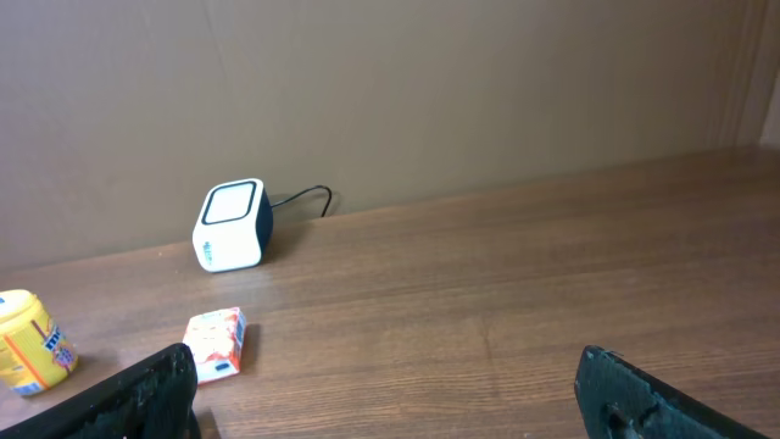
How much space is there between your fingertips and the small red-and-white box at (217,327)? Something like 336mm.
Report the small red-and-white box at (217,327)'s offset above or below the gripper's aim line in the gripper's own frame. It's 183mm down in the gripper's frame.
